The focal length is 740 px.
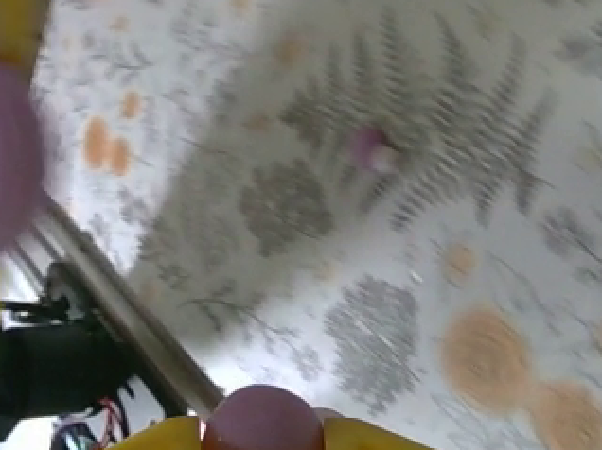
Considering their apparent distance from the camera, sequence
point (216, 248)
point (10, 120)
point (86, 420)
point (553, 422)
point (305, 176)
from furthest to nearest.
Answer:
point (86, 420)
point (216, 248)
point (305, 176)
point (553, 422)
point (10, 120)

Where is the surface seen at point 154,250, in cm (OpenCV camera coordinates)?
(-9.9, 1.7, 49.2)

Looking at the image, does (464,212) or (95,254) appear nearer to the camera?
(464,212)

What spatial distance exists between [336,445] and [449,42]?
26.9cm

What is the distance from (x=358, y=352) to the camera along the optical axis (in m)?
0.358

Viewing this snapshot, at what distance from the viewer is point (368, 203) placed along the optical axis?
35.7 cm

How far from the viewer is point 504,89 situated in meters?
0.304

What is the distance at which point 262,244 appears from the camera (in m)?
0.413

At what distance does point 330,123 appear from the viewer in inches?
14.83

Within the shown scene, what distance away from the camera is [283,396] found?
93 mm

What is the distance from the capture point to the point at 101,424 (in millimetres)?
536

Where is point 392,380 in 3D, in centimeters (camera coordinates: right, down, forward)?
(4.1, 7.0, 34.2)

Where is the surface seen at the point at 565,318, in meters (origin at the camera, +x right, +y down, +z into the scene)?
(0.098, 0.034, 0.284)

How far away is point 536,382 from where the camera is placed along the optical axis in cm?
29.2

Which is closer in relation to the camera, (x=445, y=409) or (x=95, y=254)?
(x=445, y=409)

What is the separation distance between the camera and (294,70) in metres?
0.397

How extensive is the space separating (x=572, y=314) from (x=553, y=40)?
0.344 ft

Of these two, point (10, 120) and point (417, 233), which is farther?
point (417, 233)

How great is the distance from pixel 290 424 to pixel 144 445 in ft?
0.057

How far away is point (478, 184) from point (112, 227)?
1.007 ft

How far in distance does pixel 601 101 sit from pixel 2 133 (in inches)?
8.96

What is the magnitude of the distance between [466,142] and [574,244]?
0.207 ft

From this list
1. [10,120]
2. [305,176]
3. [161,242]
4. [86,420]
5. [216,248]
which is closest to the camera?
[10,120]
